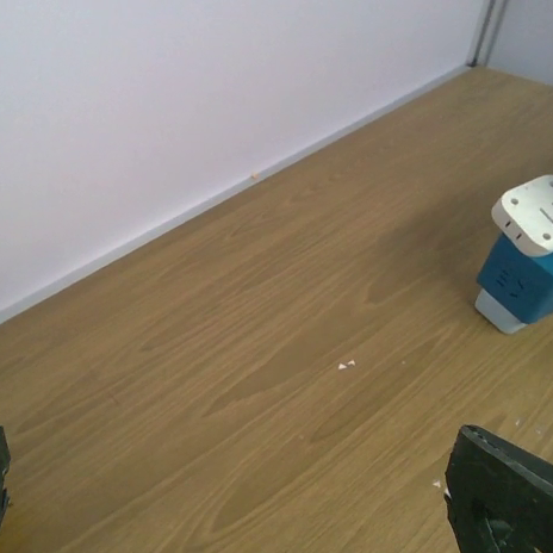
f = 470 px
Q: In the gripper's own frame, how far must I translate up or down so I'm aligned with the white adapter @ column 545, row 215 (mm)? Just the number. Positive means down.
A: 28
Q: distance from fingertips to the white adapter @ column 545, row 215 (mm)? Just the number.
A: 371
